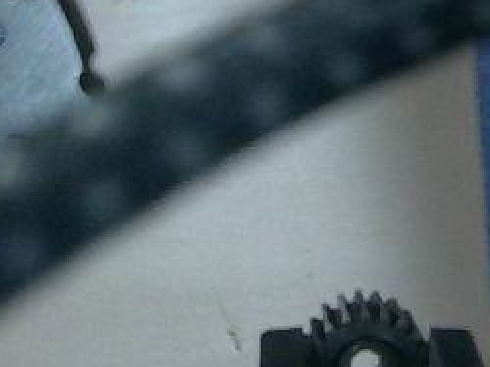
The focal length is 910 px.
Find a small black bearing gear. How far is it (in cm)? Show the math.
Position in the image: (371, 354)
Edge pixels: (310, 363), (428, 363)
Size in pixels = 428 - 310 = 118 px
True size: about 1.9 cm
Distance = focal length * true size / size in pixels = 910 * 1.9 / 118 = 14.7 cm
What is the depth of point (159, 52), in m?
0.312
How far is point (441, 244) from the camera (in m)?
0.331
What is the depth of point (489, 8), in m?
0.186
